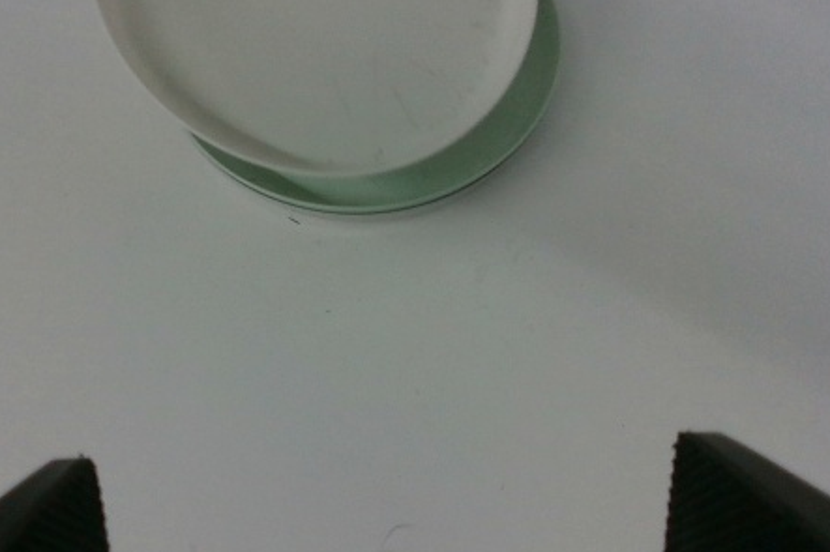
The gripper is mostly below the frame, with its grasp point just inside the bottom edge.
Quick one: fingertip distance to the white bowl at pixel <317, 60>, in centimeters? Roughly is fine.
Estimated at 33 centimeters.
